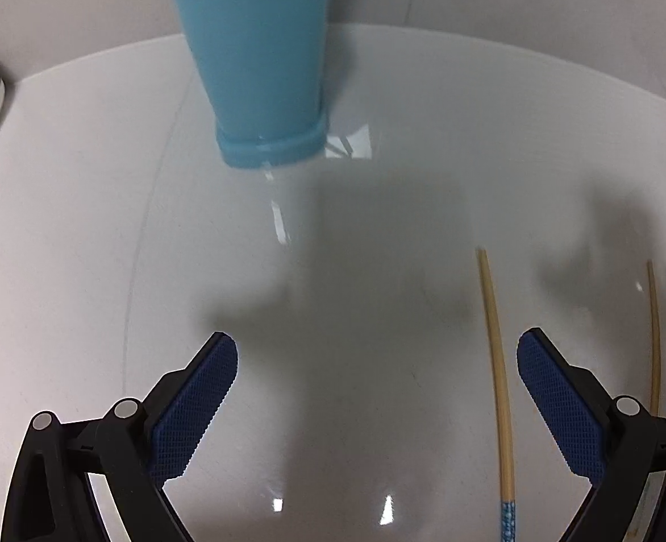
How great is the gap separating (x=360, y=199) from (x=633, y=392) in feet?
0.836

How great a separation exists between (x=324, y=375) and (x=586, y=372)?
14.0 cm

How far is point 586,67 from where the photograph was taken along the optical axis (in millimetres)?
284

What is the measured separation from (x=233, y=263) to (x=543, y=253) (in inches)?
8.18

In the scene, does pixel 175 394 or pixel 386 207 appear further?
pixel 386 207

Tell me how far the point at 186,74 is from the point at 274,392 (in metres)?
0.269

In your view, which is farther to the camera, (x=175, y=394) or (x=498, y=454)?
(x=498, y=454)

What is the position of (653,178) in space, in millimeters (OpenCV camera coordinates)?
(332, -90, 242)

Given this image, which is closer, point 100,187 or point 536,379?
point 536,379

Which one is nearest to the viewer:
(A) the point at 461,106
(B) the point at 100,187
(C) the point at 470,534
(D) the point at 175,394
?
(D) the point at 175,394

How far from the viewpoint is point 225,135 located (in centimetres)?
21.0

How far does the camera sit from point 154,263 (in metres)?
0.207

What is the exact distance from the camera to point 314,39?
147mm

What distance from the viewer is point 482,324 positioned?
7.85 inches

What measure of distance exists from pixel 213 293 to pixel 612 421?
0.658 feet

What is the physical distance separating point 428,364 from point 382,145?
0.152 metres

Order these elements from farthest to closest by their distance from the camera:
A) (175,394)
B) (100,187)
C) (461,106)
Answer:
(461,106), (100,187), (175,394)

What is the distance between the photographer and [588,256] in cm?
21.4

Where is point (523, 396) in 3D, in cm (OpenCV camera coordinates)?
(11.6, 8.1, 18.6)

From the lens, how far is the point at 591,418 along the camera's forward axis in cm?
5.8

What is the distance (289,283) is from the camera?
206 millimetres

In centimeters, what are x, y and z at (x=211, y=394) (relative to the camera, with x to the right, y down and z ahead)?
(-3.6, 3.6, 9.5)

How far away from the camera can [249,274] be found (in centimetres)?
20.7
